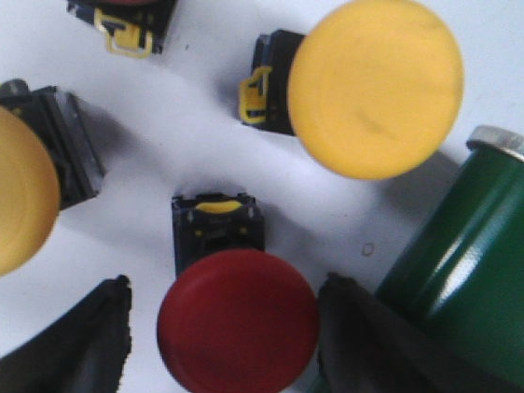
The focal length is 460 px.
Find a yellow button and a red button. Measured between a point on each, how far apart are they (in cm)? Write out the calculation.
Yellow button: pixel (376, 88), depth ≈ 9.6 cm
Red button: pixel (239, 319), depth ≈ 10.5 cm
Difference across the image ≈ 5.8 cm
Depth difference = 10.5 − 9.6 = 0.9 cm
Straight-line distance = √(difference across the image² + depth difference²) = √(5.8² + 0.9²) = 5.9 cm
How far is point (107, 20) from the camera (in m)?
0.122
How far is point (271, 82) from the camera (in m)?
0.131
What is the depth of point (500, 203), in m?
0.113
